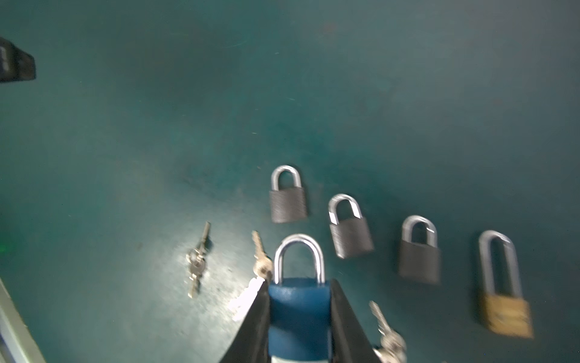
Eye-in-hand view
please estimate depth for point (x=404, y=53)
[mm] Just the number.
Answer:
232
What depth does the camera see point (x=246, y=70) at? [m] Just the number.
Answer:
0.239
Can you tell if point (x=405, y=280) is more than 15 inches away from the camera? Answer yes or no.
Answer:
no
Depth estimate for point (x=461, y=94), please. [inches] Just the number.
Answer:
8.5
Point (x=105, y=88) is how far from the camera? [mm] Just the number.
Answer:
246
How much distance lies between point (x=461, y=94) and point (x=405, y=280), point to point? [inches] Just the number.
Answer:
7.4
